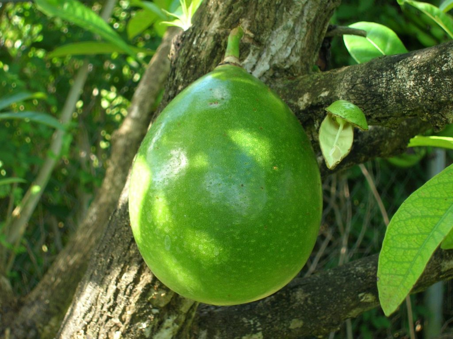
farther from camera: the fruit stem than the calabash fruit located at (225,191)?
Options: Yes | No
Yes

farther from camera: the broad green leaf located at (92,49) than the point at (388,68)?
Options: No | Yes
Yes

farther from camera: the point at (350,274) than the point at (229,163)?
Options: No | Yes
Yes

depth from camera for the point at (335,225)
Options: 2083 millimetres | 971 millimetres
971 millimetres

